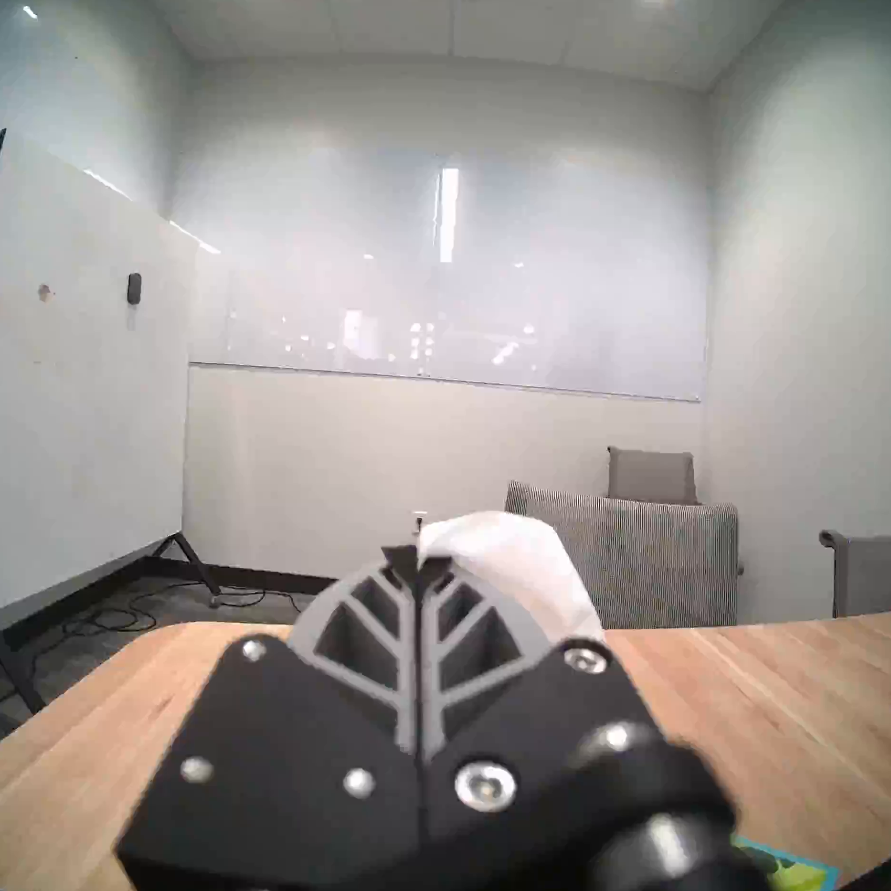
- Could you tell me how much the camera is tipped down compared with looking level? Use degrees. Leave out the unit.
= 4
